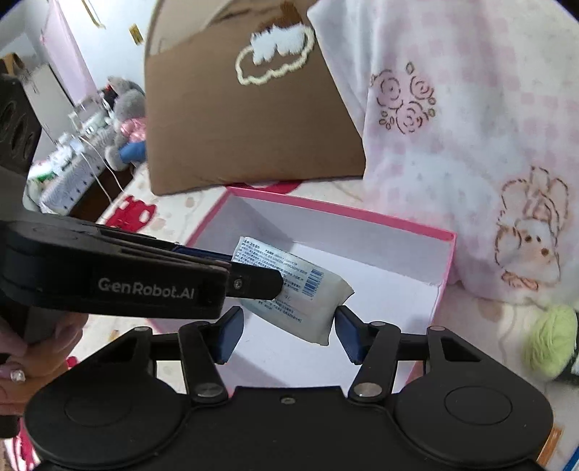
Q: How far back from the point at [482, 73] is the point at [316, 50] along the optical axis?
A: About 12.2 centimetres further away.
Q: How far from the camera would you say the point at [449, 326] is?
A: Depth: 25.2 centimetres.
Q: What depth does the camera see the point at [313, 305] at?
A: Maybe 14.0 centimetres.
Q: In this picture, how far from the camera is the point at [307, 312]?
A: About 14.0 centimetres.
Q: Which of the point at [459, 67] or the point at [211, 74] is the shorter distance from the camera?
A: The closer one is the point at [459, 67].
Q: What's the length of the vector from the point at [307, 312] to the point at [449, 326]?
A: Just about 20.9 centimetres.
